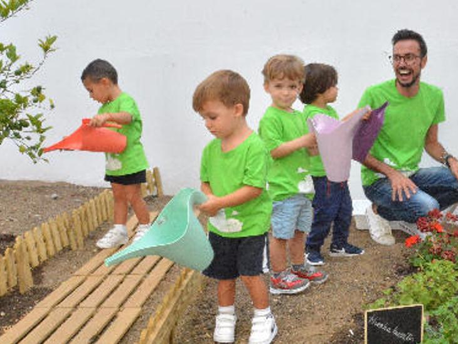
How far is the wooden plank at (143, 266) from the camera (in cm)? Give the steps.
Edge pixels: (130, 273), (160, 257)
Real size ≈ 22.1 cm
Apparent size = √((160 − 130)² + (273 − 257)²) = 34 px
Focal length ≈ 670 px
Distance = focal length × real size / apparent size = 670 × 22.1 / 34 = 435.5 cm
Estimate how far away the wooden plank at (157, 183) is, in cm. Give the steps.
Edge pixels: (154, 166), (159, 197)
Real size ≈ 27.7 cm
Apparent size = √((159 − 154)² + (197 − 166)²) = 31 px
Distance = focal length × real size / apparent size = 670 × 27.7 / 31 = 598.7 cm
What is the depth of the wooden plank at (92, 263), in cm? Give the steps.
Edge pixels: (73, 275), (117, 250)
Real size ≈ 33.5 cm
Apparent size = √((117 − 73)² + (275 − 250)²) = 51 px
Distance = focal length × real size / apparent size = 670 × 33.5 / 51 = 440.1 cm
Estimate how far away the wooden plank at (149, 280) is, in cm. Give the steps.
Edge pixels: (168, 259), (127, 308)
Real size ≈ 37.0 cm
Apparent size = √((168 − 127)² + (308 − 259)²) = 64 px
Distance = focal length × real size / apparent size = 670 × 37.0 / 64 = 387.3 cm
